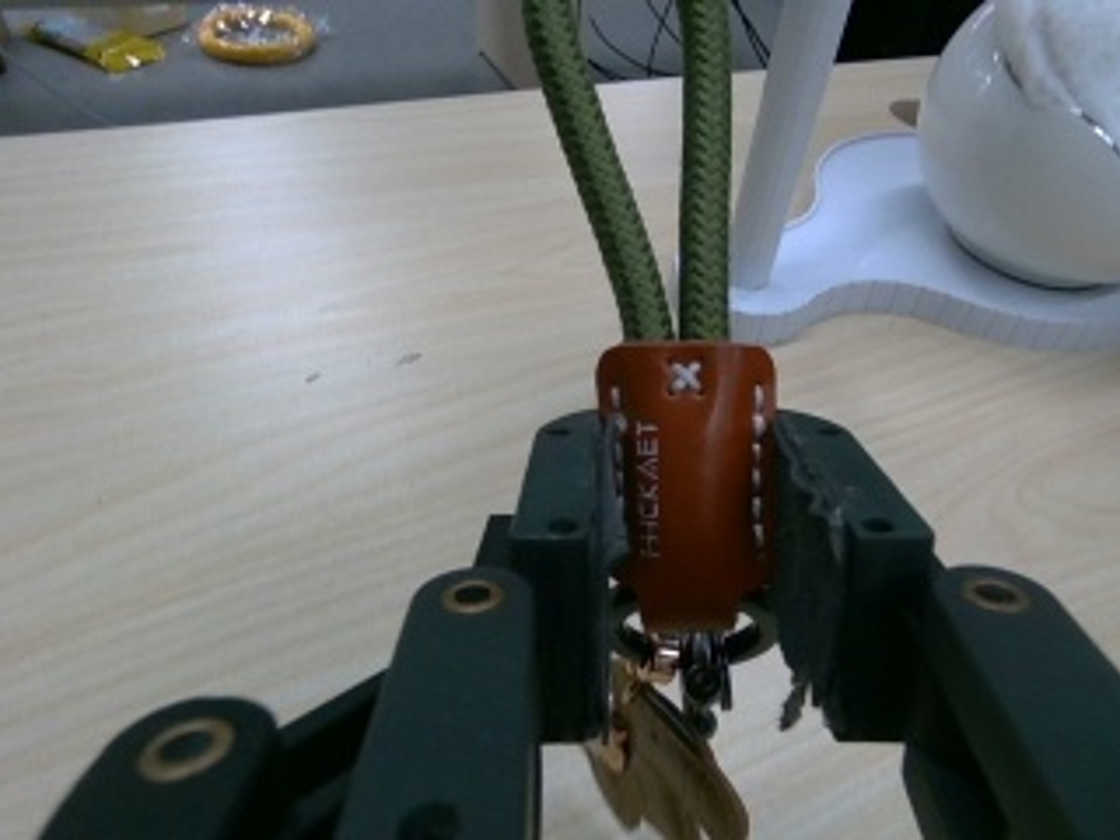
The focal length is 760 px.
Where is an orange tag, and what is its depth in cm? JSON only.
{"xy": [684, 393], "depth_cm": 9.5}
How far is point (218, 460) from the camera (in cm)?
22.8
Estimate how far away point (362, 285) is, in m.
0.292
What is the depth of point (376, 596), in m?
0.203
